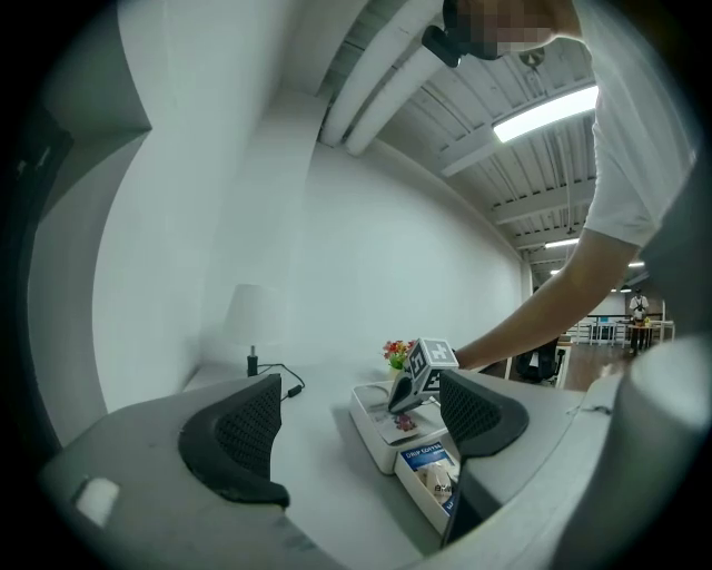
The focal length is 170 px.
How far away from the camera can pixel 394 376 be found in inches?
25.30

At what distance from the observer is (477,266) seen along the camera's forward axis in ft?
6.906

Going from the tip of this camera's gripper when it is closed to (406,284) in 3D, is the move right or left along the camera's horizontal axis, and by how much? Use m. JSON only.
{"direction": "right", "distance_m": 0.411}

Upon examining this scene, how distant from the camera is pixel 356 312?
3.974 feet

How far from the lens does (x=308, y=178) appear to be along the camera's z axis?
42.25 inches

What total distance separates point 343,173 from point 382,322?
124.4cm

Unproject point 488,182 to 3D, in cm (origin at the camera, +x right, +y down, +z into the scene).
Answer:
(191.6, -153.5, 187.5)

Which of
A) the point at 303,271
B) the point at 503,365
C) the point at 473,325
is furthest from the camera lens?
the point at 503,365

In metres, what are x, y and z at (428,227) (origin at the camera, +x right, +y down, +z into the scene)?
(0.725, -0.606, 1.621)

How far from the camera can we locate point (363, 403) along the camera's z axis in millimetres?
381

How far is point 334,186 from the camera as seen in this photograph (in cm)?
116.4

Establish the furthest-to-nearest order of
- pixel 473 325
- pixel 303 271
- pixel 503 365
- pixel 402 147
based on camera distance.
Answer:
pixel 503 365, pixel 473 325, pixel 402 147, pixel 303 271

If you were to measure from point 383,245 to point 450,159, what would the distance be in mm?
1405

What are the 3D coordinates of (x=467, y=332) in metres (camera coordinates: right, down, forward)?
(1.428, 0.611, 1.943)

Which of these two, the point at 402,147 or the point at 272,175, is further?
the point at 402,147

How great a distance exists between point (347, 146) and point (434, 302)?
5.457 feet

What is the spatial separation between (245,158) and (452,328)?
2.350 meters

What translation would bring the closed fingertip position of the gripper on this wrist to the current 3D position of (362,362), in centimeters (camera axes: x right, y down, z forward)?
(1.0, 38.7, 80.7)

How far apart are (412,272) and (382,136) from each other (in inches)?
53.34

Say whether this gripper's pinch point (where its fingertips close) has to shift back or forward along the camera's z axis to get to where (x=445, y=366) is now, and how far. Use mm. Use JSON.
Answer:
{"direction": "forward", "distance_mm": 142}

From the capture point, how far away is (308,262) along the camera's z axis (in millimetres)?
1066

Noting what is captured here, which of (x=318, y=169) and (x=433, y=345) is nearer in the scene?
(x=433, y=345)

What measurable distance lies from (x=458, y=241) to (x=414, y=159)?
3.590ft

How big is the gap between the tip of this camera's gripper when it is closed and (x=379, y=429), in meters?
0.301

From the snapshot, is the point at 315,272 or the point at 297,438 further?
the point at 315,272

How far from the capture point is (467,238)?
1999 millimetres

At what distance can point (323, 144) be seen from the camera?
3.691 feet
